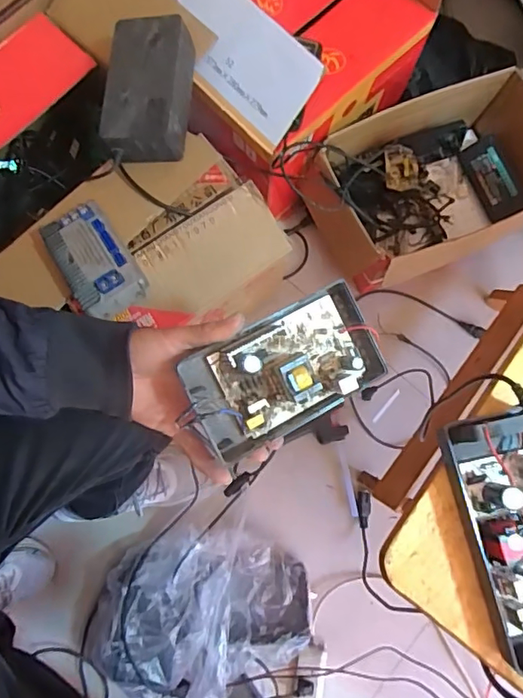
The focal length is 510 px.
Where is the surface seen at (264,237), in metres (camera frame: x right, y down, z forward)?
(0.004, -0.160, 0.722)

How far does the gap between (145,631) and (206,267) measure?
0.556m

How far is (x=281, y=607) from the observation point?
0.885 meters

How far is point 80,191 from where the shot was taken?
2.388ft

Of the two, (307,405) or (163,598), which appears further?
(163,598)

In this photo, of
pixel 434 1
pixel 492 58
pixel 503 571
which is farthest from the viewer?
pixel 492 58

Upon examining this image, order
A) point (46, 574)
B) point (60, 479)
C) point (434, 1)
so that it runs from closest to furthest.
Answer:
point (60, 479), point (434, 1), point (46, 574)

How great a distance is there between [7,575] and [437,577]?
0.694 meters

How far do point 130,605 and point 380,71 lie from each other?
0.940 meters

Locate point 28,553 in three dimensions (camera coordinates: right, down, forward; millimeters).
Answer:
(-394, 344, 868)

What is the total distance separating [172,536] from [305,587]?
243 mm

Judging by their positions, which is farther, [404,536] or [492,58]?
[492,58]

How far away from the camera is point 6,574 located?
810 mm

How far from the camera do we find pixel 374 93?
0.893 m

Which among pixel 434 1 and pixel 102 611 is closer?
pixel 434 1

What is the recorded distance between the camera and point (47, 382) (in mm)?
422

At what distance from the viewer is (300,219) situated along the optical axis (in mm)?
1050

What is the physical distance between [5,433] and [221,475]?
200 millimetres

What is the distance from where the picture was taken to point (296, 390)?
0.423m

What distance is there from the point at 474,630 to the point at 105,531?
0.694 m

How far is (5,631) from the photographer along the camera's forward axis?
0.730 metres

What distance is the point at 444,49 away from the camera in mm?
1062

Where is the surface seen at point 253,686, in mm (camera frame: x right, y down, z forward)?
(-14, 550, 865)
